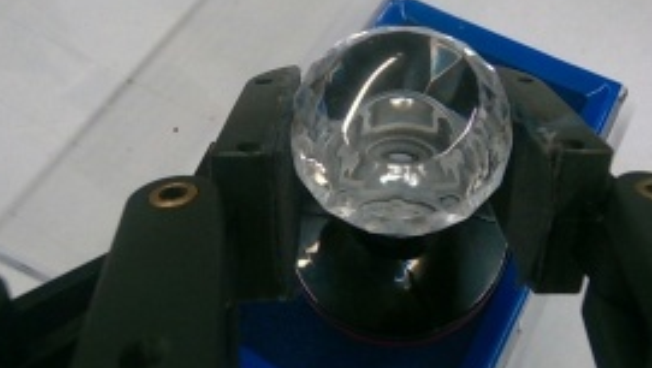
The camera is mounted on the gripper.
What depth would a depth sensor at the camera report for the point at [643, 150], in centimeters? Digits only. 16.5
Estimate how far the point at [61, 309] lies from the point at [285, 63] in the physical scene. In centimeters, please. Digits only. 14.1
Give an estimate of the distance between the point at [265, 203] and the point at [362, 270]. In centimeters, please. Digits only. 3.7
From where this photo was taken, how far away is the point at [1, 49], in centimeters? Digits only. 21.3
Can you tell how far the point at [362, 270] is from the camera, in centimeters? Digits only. 10.6
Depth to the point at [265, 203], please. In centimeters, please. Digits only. 7.7
